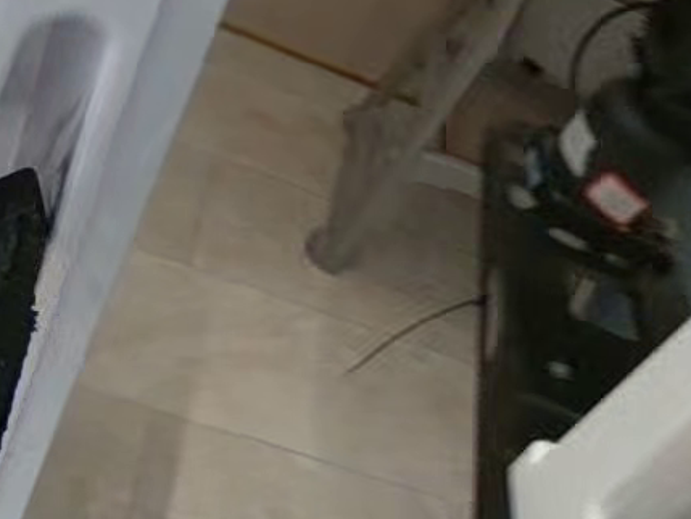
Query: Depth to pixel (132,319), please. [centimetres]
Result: 157.2
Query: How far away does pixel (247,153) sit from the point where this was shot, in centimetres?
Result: 195.0
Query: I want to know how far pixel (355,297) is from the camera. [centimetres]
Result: 183.9
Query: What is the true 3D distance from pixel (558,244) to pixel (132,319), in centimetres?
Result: 102.0
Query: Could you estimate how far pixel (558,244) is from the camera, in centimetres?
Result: 66.5
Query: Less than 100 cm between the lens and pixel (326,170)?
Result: Nope
